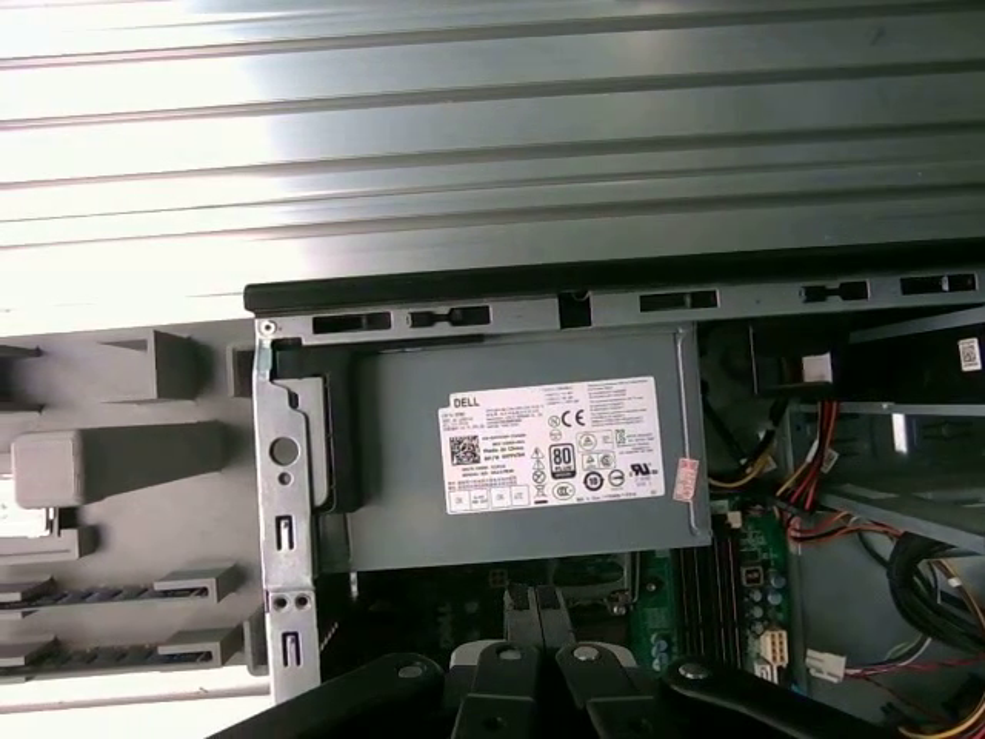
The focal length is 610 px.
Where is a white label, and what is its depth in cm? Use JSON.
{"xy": [524, 447], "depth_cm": 21.5}
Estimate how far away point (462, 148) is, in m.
0.382
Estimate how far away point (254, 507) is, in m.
0.366
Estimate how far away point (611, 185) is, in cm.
38.2
